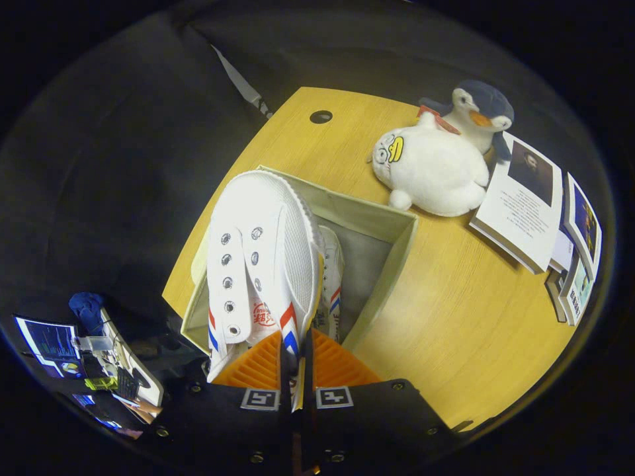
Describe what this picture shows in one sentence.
A gripper with orange fingers is at a white shoe with red and blue stripes above a box holding another shoe, on a wooden table with plush toys and books.
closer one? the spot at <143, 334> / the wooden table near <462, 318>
The wooden table near <462, 318>.
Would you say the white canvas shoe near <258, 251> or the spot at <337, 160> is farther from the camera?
The spot at <337, 160>.
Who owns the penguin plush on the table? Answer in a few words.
Can't tell from the photo.
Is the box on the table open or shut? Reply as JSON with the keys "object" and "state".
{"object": "box", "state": "open"}
